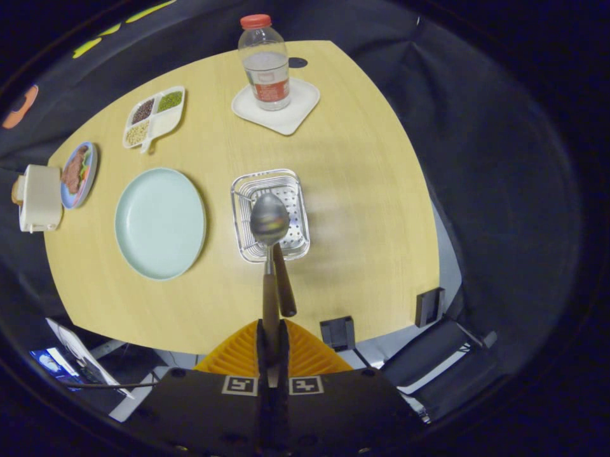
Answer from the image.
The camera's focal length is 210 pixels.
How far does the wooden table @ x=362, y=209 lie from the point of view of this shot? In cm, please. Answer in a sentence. Relative to the camera, the wooden table @ x=362, y=209 sits at a depth of 29.9 cm.
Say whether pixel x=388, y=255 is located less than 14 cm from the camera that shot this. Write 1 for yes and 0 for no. 0
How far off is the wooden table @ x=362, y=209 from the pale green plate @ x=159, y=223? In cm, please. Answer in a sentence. The real-world distance between the pale green plate @ x=159, y=223 and the wooden table @ x=362, y=209 is approximately 33.4 cm.
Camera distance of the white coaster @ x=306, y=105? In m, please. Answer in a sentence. The estimated depth of the white coaster @ x=306, y=105 from the camera is 0.292 m.
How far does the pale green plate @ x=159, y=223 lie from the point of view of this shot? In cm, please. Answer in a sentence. From where the picture was taken, the pale green plate @ x=159, y=223 is about 28.6 cm away.
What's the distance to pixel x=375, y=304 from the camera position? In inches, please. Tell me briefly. The range from the camera to pixel x=375, y=304 is 11.9 in.
